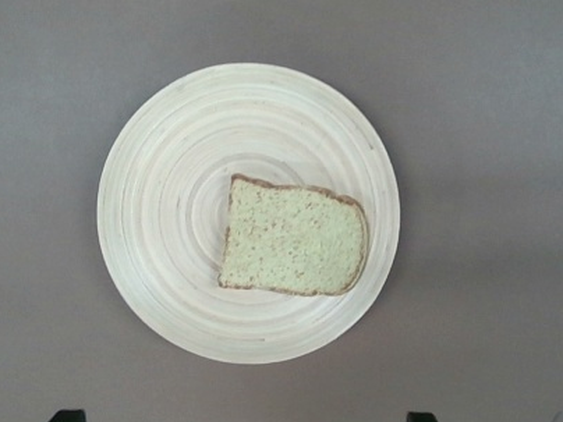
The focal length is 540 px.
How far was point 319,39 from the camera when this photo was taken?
0.556 m

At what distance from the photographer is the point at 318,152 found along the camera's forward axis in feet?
1.800

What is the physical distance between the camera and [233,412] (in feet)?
1.984

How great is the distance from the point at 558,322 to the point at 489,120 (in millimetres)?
238

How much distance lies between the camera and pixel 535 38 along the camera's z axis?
0.555m

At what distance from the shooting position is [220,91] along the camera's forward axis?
1.735ft

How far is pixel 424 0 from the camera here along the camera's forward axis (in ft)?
1.804

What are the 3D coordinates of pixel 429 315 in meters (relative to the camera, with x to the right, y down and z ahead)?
(0.164, 0.116, 0.593)

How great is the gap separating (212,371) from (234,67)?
12.92 inches

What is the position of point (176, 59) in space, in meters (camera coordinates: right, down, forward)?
(-0.107, -0.154, 0.557)

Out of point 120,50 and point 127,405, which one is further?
point 127,405

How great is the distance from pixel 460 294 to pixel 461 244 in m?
0.056

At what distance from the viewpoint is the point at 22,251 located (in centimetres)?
57.7

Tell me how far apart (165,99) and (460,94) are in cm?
29.9

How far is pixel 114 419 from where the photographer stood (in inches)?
23.73

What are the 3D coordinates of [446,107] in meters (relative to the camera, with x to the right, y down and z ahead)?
(0.171, -0.106, 0.565)

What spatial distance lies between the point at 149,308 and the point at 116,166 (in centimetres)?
14.9

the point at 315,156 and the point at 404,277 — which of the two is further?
the point at 404,277

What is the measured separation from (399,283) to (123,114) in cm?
34.4

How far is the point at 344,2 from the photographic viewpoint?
1.805ft
